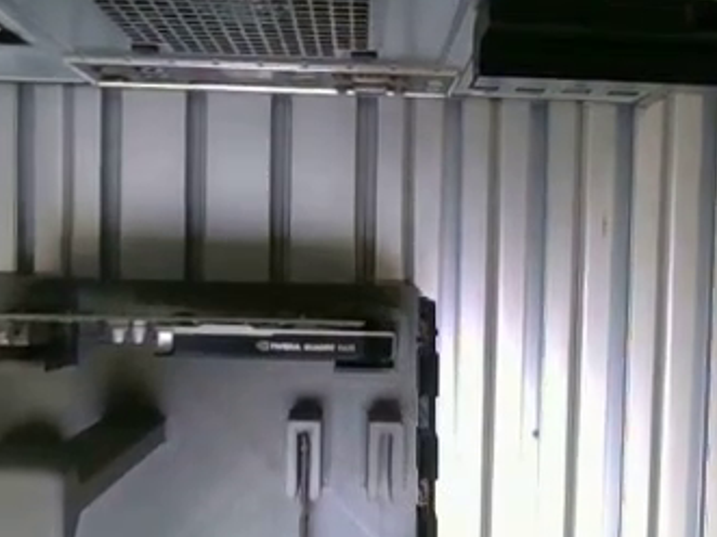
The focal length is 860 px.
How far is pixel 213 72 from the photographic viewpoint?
14.22 inches

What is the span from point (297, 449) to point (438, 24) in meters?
0.188

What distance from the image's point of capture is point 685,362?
15.59 inches

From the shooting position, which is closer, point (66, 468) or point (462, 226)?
point (66, 468)

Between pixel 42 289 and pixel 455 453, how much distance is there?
205 mm

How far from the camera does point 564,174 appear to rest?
1.290ft

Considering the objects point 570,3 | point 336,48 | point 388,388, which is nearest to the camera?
point 570,3

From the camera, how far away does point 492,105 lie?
0.393 meters

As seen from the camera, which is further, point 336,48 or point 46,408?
point 46,408

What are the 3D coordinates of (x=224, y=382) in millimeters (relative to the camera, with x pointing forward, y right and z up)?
(389, -61, -52)

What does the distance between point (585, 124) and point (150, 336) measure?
0.708ft

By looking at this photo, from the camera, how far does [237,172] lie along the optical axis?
1.292ft

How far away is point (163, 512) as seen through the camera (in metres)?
0.389

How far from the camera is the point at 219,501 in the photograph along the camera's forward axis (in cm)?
38.9

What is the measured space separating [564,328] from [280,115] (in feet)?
0.533

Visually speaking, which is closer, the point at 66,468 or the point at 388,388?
the point at 66,468

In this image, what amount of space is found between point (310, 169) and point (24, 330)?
0.141 metres

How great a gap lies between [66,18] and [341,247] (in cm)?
15.6

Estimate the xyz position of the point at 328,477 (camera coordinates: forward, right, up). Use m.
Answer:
(0.388, -0.014, -0.096)

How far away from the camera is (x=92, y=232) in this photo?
1.294 ft

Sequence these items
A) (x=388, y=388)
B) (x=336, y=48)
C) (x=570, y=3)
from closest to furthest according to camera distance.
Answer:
(x=570, y=3) → (x=336, y=48) → (x=388, y=388)

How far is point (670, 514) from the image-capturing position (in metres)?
0.397

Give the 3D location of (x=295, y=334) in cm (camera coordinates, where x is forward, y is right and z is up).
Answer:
(31.6, -2.3, -2.5)
